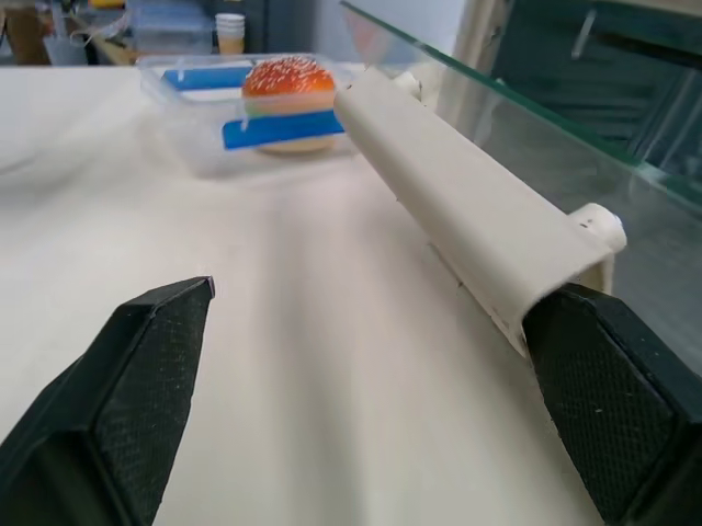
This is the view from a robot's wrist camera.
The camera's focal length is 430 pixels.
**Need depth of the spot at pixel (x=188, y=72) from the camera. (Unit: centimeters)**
Close to 39.6 centimeters.

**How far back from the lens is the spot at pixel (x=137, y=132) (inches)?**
That's 16.4 inches.

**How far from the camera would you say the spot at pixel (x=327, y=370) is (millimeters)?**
Around 216 millimeters.

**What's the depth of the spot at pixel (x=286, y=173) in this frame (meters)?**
I'd estimate 0.383 meters.

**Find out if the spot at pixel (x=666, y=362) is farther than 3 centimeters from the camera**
Yes.

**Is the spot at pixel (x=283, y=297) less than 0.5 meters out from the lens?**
Yes.

